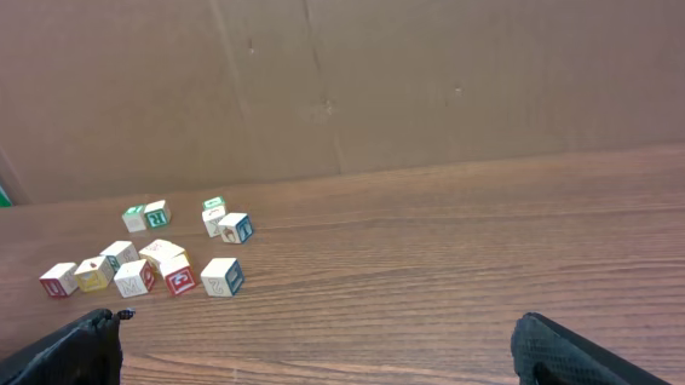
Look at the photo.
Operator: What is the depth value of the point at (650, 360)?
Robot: 10.8 inches
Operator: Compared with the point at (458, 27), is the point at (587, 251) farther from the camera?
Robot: no
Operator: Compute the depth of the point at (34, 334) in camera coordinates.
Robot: 16.5 inches
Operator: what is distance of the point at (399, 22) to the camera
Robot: 21.2 inches
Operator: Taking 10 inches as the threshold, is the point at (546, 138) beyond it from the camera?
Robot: yes
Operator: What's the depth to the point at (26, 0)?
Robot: 25.4 inches
